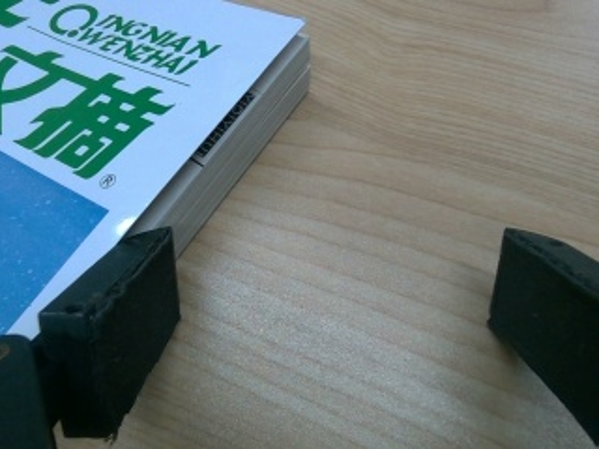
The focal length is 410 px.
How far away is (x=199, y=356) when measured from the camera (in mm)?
98

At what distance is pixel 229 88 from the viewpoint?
0.343 ft

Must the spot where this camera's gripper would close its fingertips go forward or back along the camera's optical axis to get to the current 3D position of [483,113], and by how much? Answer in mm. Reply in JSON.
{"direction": "forward", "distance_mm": 20}

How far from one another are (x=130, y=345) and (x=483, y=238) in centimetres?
9.2

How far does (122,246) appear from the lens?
0.080 m

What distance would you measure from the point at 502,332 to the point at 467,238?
0.027 metres

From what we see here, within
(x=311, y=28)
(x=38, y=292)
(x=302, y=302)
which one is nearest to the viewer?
(x=38, y=292)

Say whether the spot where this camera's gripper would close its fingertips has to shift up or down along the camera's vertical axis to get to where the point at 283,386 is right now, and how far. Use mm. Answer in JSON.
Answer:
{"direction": "down", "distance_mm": 31}

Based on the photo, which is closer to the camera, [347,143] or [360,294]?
[360,294]

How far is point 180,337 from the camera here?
0.100 m

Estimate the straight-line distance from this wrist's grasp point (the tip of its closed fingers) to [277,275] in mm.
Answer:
17

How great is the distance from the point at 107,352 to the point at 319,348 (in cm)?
5.2

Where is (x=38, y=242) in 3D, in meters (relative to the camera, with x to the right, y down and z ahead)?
(-0.057, 0.004, 0.088)

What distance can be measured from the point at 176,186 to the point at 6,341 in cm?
5.0

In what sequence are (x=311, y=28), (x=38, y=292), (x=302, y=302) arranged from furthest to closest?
(x=311, y=28) → (x=302, y=302) → (x=38, y=292)

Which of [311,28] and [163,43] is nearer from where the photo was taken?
[163,43]

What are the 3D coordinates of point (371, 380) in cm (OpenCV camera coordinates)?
(1.7, 3.7, 9.5)

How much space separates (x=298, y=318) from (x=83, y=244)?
52 millimetres

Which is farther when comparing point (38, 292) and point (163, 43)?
point (163, 43)

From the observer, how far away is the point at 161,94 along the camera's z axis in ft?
0.349

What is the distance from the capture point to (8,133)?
10.6cm

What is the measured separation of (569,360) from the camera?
0.221ft

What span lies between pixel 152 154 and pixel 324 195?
0.048 meters

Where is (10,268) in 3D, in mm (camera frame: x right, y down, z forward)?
(-62, 9, 86)

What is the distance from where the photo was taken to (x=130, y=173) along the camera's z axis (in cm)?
9.5

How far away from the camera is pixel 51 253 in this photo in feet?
0.284

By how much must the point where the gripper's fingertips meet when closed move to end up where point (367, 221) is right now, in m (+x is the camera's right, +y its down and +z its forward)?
(0.011, -0.007, 0.002)
